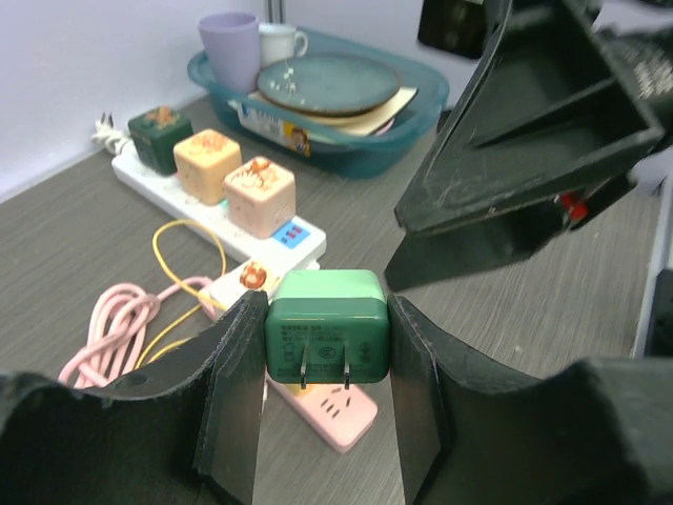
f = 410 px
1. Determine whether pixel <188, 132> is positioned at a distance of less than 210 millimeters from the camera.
no
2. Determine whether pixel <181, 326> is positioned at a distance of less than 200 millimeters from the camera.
no
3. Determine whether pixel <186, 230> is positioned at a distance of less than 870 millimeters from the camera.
yes
